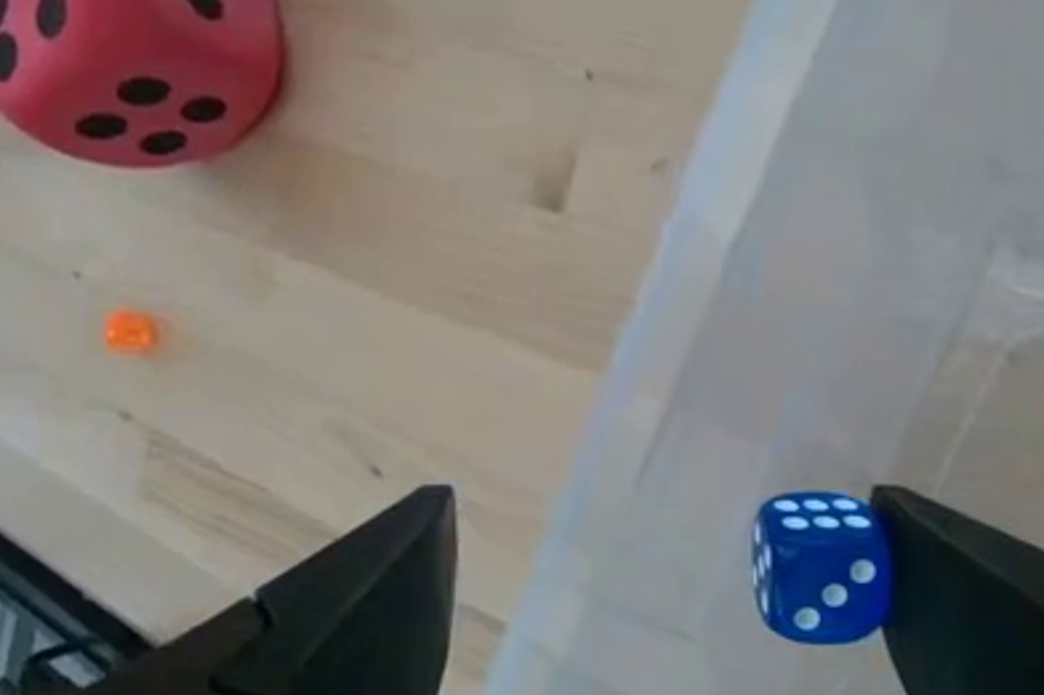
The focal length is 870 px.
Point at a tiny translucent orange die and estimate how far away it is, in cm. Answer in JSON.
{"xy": [129, 331], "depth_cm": 38.1}
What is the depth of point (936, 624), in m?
0.09
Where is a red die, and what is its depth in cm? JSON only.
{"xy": [123, 43], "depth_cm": 28.6}
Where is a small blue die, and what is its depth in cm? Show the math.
Pixel: (821, 544)
Edge pixels: (820, 493), (820, 643)
Size in the image = 643 - 493 = 150 px
Actual size: about 1.7 cm
Distance from the camera = focal length * actual size / size in the image = 870 * 1.7 / 150 = 9.9 cm
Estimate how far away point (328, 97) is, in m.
0.33
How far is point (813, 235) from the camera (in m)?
0.25
